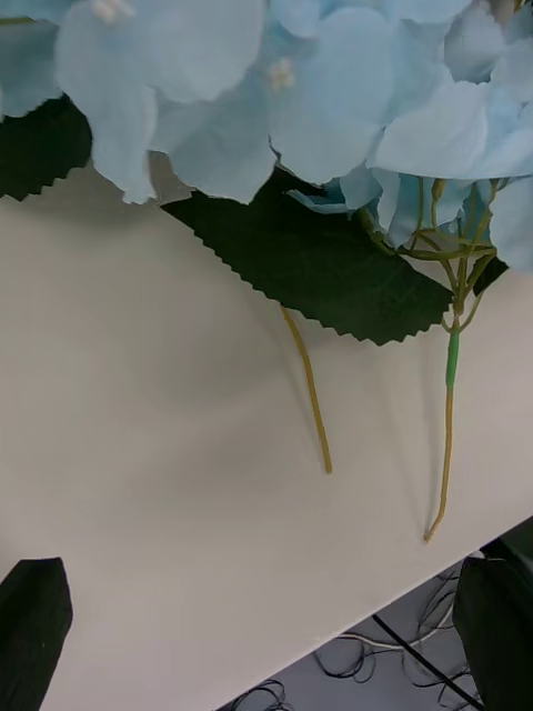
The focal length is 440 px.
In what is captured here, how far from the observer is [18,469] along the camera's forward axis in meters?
0.20

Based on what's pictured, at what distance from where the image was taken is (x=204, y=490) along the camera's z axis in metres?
0.23

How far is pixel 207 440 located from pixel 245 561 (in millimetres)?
90

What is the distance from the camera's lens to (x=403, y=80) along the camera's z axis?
0.10 meters

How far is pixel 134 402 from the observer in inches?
7.93

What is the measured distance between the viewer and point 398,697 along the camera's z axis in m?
1.69

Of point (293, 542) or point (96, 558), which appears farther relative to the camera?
point (293, 542)

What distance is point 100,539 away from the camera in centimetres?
22.1

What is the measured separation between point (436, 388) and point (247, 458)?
120 mm

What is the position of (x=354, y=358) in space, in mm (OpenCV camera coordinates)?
(48, 1, 231)

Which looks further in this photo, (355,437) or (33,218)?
(355,437)

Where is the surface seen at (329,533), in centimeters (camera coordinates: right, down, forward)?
(4.1, 11.2, 27.2)

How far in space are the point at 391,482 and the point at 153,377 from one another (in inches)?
6.53

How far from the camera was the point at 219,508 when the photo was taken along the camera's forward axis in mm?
238

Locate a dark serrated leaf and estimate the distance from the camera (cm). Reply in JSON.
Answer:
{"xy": [322, 268], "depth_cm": 15.1}

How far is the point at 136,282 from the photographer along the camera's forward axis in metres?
0.18

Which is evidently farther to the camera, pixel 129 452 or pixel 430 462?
pixel 430 462

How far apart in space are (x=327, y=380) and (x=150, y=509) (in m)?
0.11
